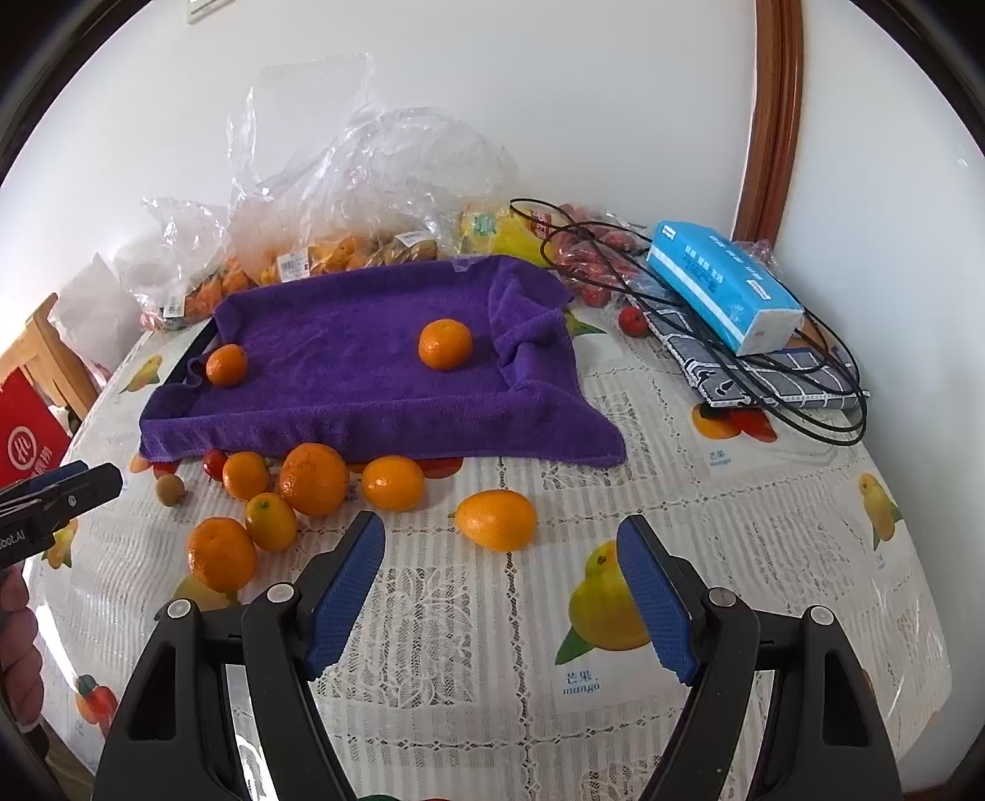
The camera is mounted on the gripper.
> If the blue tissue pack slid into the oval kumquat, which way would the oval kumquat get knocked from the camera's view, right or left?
left
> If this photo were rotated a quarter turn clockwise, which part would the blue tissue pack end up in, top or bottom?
bottom
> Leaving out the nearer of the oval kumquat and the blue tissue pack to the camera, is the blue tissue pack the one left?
yes
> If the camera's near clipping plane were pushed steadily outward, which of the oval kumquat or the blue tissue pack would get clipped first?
the oval kumquat
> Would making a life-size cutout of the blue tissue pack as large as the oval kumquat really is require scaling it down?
yes
